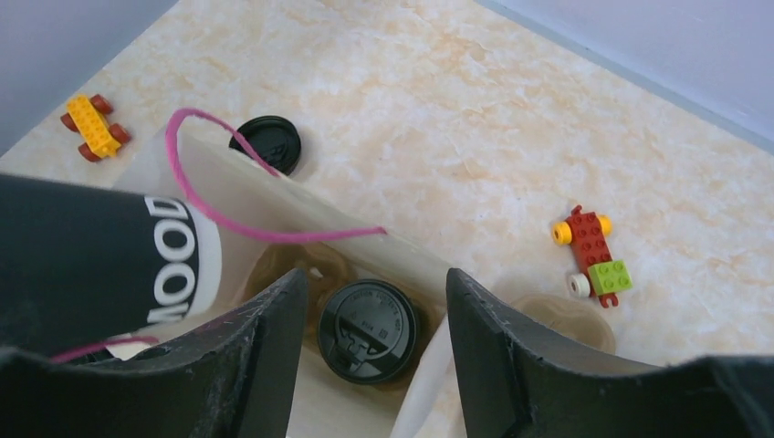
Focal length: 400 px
left or right from the gripper to the round black lid at <369, 328>	left
remaining fingertip advance to the round black lid at <369, 328> (centimetres)	7
